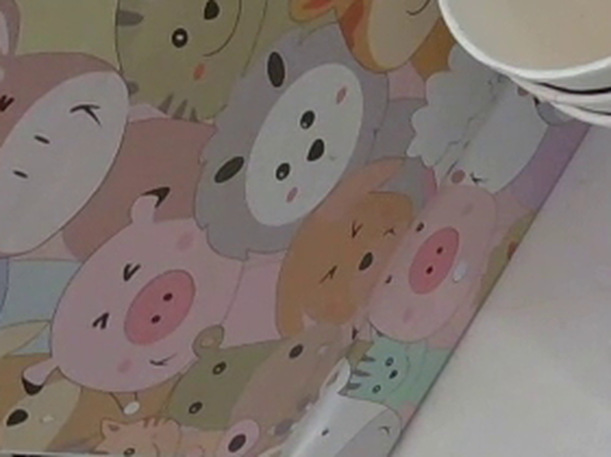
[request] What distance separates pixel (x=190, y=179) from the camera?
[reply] Looks like 0.234 m.
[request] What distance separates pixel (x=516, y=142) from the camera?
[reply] Looks like 0.321 m.
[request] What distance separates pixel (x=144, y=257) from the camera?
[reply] Looks like 0.240 m.
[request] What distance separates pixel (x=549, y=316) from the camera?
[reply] Looks like 0.336 m.
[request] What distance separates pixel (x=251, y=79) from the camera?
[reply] Looks like 0.231 m.
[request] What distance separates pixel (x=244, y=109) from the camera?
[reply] Looks like 0.234 m.
